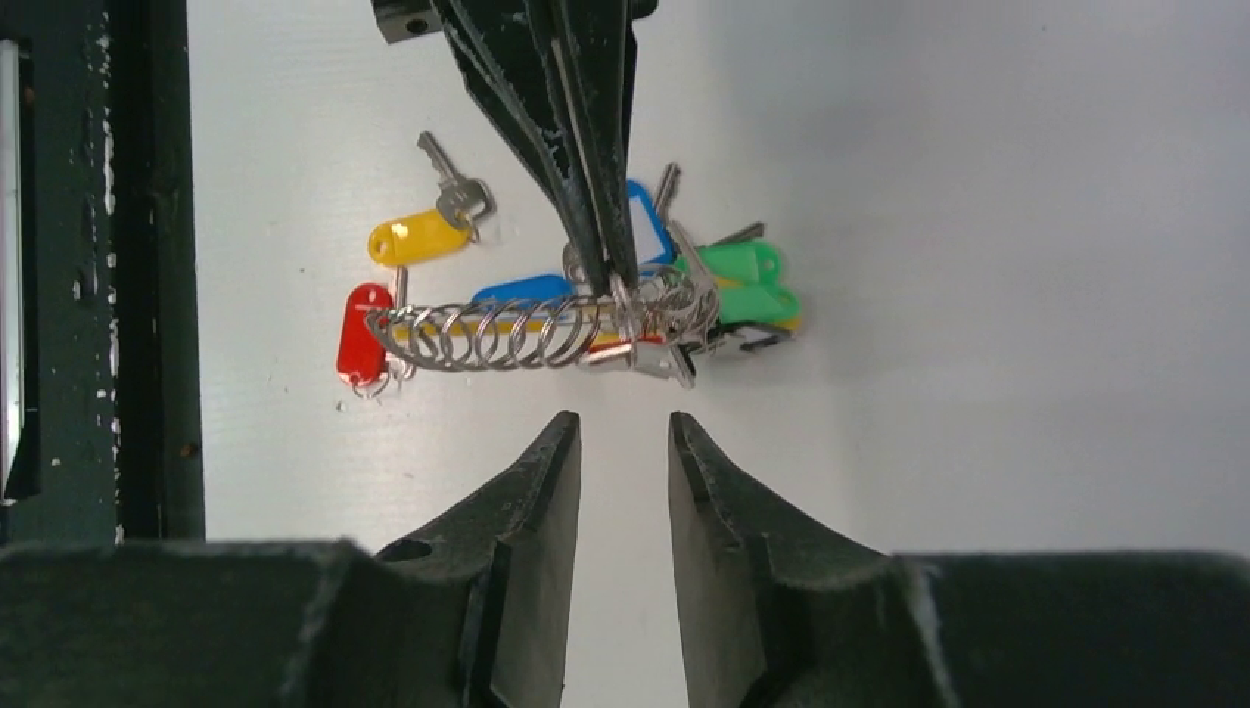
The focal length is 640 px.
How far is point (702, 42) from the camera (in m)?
0.298
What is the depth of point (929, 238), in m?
0.284
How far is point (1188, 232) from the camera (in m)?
0.276
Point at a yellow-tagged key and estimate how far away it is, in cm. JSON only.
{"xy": [419, 236], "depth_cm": 29.5}
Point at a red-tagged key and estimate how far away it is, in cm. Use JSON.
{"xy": [361, 354], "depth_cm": 29.3}
